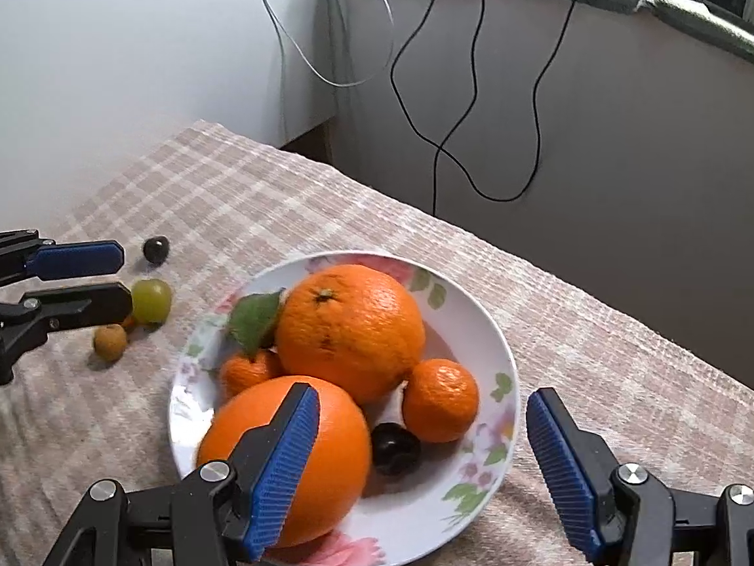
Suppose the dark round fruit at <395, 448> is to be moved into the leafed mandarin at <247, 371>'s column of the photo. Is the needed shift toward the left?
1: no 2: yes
2: yes
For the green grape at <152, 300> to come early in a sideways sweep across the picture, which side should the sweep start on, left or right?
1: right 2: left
2: left
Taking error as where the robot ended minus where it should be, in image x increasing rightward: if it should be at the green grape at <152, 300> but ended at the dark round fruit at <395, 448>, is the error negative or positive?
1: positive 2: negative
1: positive
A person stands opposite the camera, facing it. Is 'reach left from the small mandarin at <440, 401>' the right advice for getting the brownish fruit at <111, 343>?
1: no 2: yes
1: no
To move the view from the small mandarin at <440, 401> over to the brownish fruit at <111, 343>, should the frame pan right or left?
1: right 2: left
2: left
